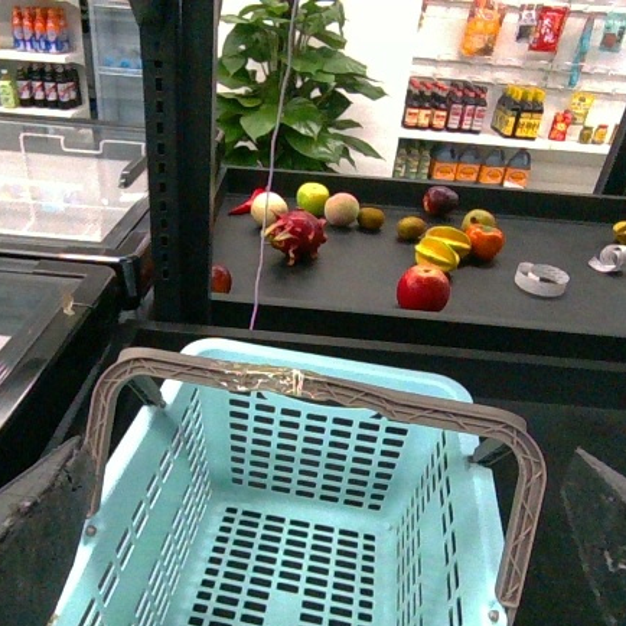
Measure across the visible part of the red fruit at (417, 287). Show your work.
True size: about 9.3 cm
Opposite edges: (397, 287), (449, 287)
Size in the image = 449 - 397 = 52 px
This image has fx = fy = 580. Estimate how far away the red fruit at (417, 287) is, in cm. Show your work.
Depth = focal length * true size / size in the image = 580 * 9.3 / 52 = 103.7 cm
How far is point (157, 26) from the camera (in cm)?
64.6
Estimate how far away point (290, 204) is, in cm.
150.2
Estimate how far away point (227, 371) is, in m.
0.35
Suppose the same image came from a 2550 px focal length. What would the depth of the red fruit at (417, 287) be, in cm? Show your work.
Depth = focal length * true size / size in the image = 2550 * 9.3 / 52 = 456.1 cm
